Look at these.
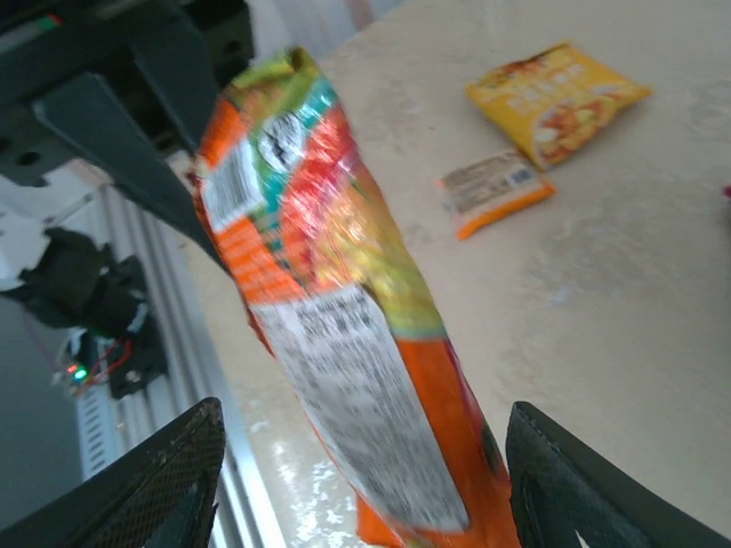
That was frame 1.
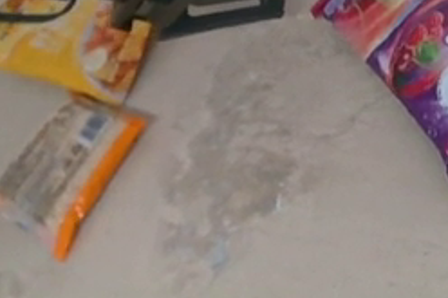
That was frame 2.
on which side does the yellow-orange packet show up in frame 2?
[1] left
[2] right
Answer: [1] left
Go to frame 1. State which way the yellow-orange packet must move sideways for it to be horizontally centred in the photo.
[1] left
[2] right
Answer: [1] left
